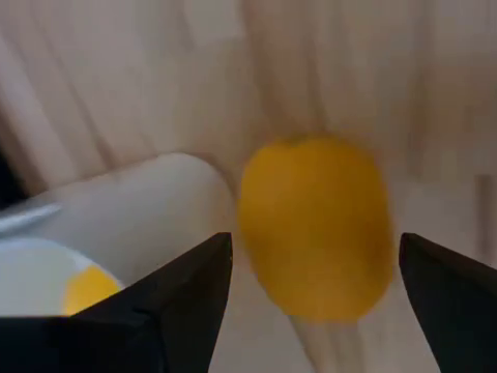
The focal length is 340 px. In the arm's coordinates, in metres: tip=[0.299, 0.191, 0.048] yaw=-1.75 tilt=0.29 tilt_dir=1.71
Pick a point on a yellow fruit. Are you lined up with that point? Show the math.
Yellow fruit: at (313, 203)
Spot straight below the gripper: (337, 211)
Gap right in the image ≈ -0.010 m
Gap up in the image ≈ 0.002 m
Image right, in the arm's axes = (cos(yaw), sin(yaw)) = (cos(-1.75), sin(-1.75)) = (-0.178, -0.984)
Image up, in the arm's axes = (-sin(yaw), cos(yaw)) = (0.984, -0.178)
Move = gap right * image right + gap up * image up = -0.010 * (-0.178, -0.984) + 0.002 * (0.984, -0.178) = (0.004, 0.009) m
Target = tip + move = (0.299, 0.191) + (0.004, 0.009) = (0.303, 0.200) m
Distance to move = sqrt(0.004^2 + 0.009^2) = 0.010 m
Lined up (within 0.02 m)? 0.010 < 0.02, so yes
